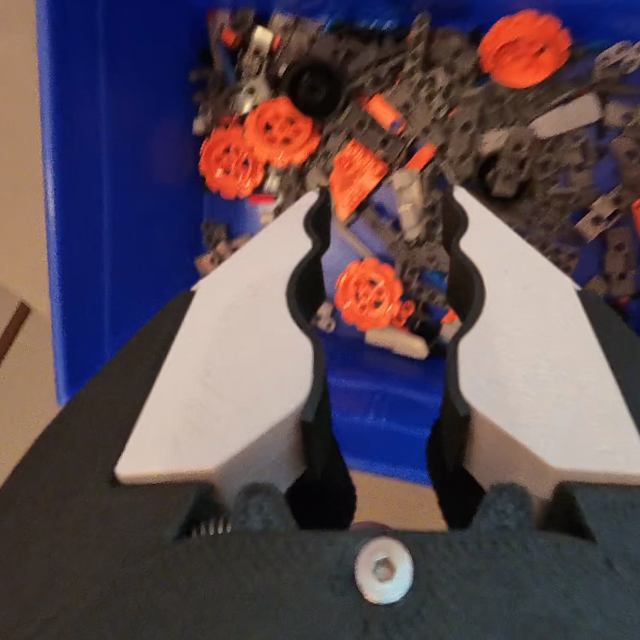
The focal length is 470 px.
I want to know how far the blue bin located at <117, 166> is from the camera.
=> 23.1 cm
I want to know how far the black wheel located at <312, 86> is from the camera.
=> 22.5 cm
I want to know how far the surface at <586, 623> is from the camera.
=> 4.8 cm
